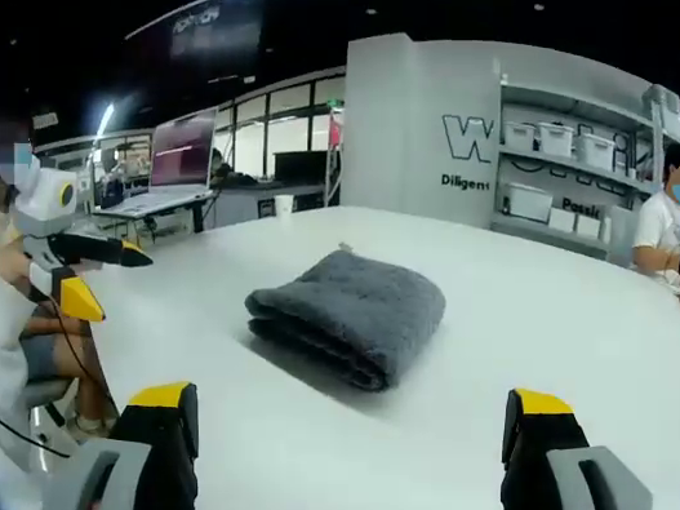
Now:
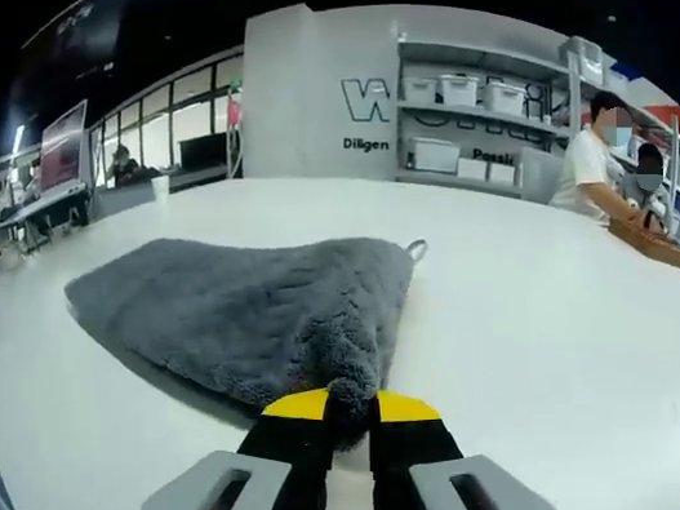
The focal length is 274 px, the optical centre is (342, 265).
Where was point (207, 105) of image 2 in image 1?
[304, 120]
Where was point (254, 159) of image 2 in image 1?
[353, 183]
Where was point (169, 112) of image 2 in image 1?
[264, 122]
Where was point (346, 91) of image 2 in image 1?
[447, 126]
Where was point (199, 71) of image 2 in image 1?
[297, 86]
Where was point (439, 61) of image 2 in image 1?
[534, 104]
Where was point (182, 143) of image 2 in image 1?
[277, 155]
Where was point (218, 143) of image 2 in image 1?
[315, 161]
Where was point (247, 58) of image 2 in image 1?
[349, 80]
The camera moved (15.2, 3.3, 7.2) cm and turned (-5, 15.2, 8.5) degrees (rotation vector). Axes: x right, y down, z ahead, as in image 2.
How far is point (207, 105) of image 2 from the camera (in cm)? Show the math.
Same point in image 1: (304, 120)
Lens distortion: too large to triangulate
Depth: about 324.3 cm
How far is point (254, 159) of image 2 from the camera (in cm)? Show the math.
Same point in image 1: (353, 183)
Lens distortion: too large to triangulate
Depth: about 275.1 cm
